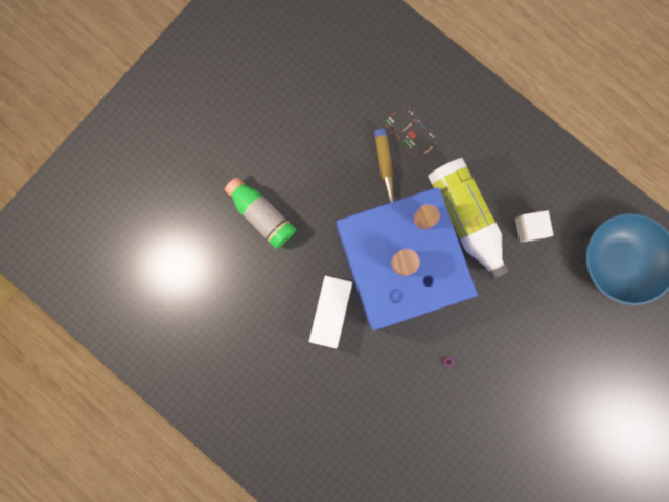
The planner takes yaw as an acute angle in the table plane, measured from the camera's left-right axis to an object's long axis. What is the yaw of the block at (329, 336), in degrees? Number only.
76
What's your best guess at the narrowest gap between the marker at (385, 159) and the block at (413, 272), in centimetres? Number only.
0.5
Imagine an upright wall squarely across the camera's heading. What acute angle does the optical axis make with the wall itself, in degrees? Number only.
5
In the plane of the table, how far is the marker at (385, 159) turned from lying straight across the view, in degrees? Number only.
81
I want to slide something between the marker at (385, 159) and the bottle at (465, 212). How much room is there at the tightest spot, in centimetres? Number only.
5.6
